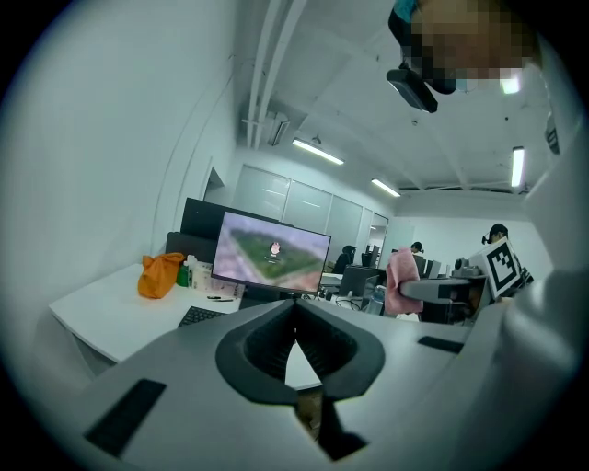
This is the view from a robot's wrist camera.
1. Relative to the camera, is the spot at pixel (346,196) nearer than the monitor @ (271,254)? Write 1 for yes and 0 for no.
0
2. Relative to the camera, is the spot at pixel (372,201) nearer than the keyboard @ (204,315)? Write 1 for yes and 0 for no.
0
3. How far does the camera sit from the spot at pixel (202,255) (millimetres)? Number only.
679
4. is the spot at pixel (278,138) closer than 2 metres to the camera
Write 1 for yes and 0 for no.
0
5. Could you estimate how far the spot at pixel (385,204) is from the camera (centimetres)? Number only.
433.1
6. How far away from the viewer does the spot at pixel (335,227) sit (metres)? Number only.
3.662
